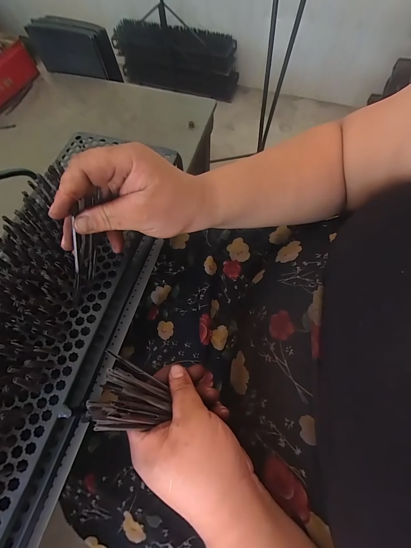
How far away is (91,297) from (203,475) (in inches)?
6.88

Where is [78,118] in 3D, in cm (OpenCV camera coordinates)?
(-24.3, -29.8, 49.4)

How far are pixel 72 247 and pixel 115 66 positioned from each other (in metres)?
0.49

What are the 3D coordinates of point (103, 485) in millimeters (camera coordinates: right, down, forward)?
(-120, 250, 305)

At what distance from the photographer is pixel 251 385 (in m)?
0.26

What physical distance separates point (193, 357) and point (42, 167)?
0.41 meters

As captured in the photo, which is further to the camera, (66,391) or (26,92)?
(26,92)

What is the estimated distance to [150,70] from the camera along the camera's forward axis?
1.26 meters

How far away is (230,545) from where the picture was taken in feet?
0.54

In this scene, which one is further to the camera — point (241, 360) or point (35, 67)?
point (35, 67)

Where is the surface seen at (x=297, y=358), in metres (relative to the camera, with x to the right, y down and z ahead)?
(0.084, 0.077, 0.238)

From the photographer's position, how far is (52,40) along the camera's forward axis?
489 millimetres

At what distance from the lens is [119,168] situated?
191 millimetres

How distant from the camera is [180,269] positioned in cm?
40.8

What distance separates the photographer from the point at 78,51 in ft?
1.61

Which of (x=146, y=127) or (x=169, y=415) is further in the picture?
(x=146, y=127)

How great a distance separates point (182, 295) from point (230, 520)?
252 mm

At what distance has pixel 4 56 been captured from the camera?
48.2 centimetres

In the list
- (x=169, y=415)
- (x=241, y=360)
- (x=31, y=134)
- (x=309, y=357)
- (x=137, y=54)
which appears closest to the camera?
(x=169, y=415)

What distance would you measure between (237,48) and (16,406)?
1.60 metres

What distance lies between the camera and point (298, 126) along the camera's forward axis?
4.181ft

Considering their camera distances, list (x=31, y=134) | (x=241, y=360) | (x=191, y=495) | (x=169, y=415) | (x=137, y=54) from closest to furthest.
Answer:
(x=191, y=495)
(x=169, y=415)
(x=241, y=360)
(x=31, y=134)
(x=137, y=54)

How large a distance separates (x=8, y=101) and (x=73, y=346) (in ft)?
1.81
